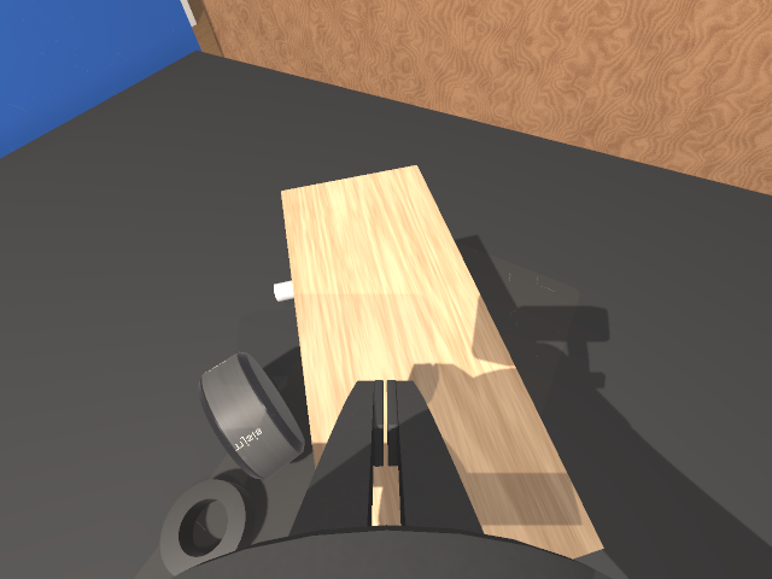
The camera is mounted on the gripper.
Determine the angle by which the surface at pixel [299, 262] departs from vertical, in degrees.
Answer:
approx. 90°
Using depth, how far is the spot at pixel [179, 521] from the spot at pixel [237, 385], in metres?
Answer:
approx. 0.108m
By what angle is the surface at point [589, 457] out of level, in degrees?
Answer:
approx. 0°
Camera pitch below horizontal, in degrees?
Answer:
approx. 56°
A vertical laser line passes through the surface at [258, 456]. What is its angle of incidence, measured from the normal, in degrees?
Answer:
approx. 58°
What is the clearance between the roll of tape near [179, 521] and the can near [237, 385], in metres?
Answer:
approx. 0.018m
